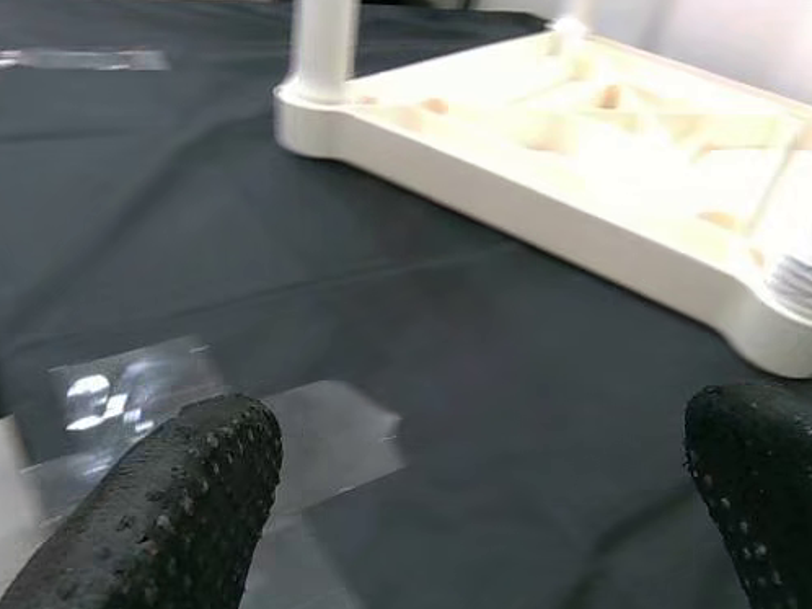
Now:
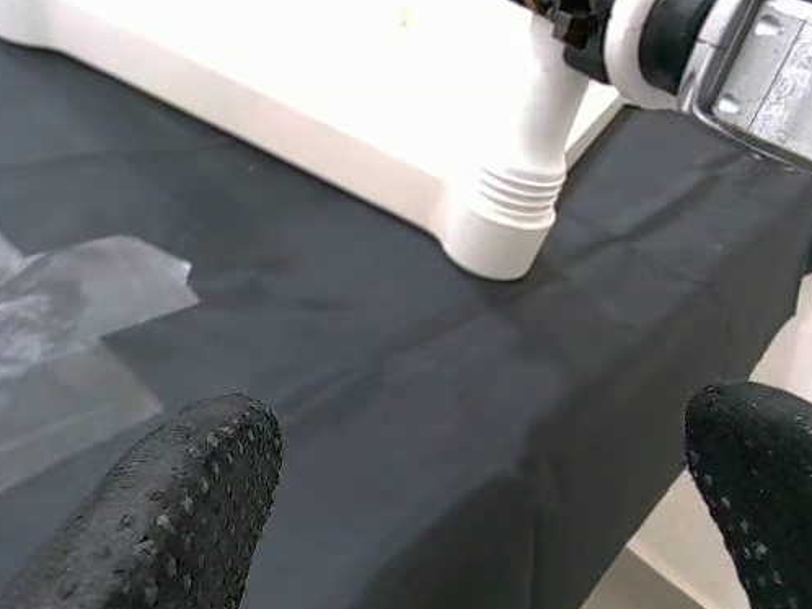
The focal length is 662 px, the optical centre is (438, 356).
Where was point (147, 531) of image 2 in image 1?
on the gripper
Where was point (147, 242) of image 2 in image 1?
[353, 390]
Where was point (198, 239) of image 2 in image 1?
[404, 387]
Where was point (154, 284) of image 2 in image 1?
[356, 444]
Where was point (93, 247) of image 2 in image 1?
[301, 394]
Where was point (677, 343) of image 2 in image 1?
out of view
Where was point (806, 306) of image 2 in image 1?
out of view
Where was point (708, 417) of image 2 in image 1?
on the gripper
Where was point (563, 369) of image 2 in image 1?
out of view
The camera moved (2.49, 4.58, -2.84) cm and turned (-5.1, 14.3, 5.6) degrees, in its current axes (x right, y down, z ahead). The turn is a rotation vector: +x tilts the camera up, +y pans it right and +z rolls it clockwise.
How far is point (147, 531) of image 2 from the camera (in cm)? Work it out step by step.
Same point in image 1: it moves with the camera, so can't triangulate
Estimated depth ~ 6.3 cm
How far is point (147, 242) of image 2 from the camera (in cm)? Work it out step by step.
Same point in image 1: (353, 390)
Lens distortion: small
Without the rotation = (353, 390) rotated by (5.1, -14.3, -5.6) degrees = (177, 348)
Parallax in y = 348 - 242 = 106 px
Pixels from centre = 348 - 356 = -8 px
Depth = (focal length * move down - pixels from centre * move ahead) / parallax = (662 * 4.58 - (-8) * (-2.84)) / 106 = (3031.96 - 22.72) / 106 = 3009.24 / 106 = 28.4 cm
